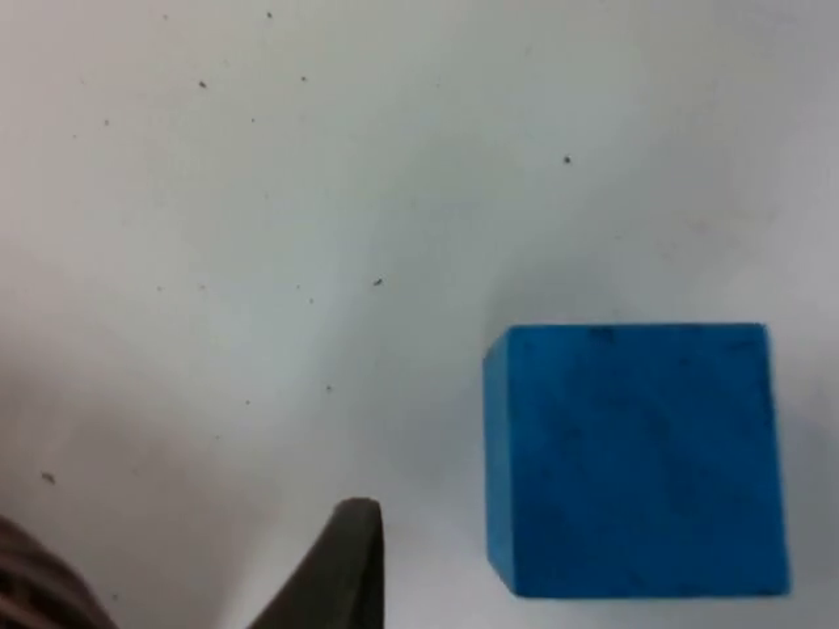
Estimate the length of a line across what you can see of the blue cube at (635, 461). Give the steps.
True size ≈ 4.9 cm
Edges: (634, 325), (637, 598)
Size in the image = √((637 - 634)² + (598 - 325)²) = 273 px
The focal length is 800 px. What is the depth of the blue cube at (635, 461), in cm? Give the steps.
Distance = focal length · true size / size in the image = 800 · 4.9 / 273 = 14.4 cm
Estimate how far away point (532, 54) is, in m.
0.213
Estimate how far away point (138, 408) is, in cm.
19.3
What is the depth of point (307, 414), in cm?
19.4
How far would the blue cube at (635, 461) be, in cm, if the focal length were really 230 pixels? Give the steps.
Distance = focal length · true size / size in the image = 230 · 4.9 / 273 = 4.1 cm
